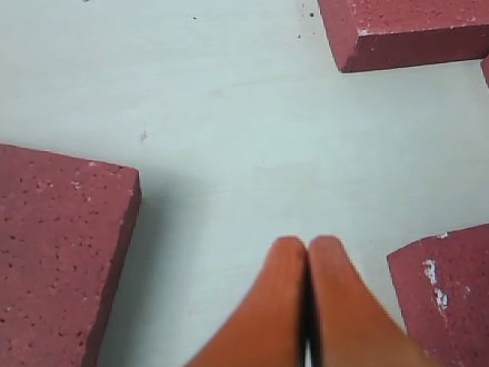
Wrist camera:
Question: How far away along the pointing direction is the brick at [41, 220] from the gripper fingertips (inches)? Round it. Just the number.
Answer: 5

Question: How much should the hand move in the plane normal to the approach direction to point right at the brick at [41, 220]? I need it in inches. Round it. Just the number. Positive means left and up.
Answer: 5, -2

